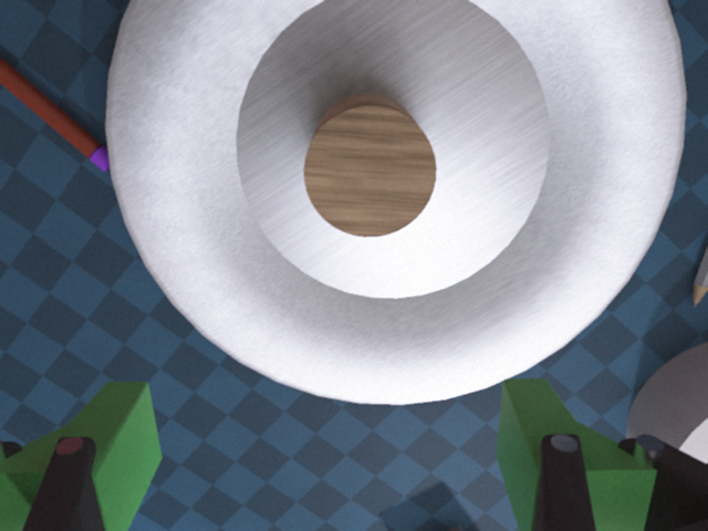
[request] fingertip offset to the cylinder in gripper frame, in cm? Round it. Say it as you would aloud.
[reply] right one centimetre, then up three centimetres, then forward twelve centimetres
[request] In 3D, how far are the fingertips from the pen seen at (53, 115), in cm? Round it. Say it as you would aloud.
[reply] twenty-two centimetres
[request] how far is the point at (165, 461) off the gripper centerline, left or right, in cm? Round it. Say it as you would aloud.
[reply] left eleven centimetres
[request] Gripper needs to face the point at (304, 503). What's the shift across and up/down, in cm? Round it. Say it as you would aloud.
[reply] left three centimetres, then down twenty centimetres
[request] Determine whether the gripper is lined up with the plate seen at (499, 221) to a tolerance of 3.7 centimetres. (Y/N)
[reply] N
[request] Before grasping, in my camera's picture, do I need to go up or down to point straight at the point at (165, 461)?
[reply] down
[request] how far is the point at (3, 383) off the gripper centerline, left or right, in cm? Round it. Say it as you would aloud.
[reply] left twenty centimetres
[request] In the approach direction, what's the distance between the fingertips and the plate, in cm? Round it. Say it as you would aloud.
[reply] eighteen centimetres
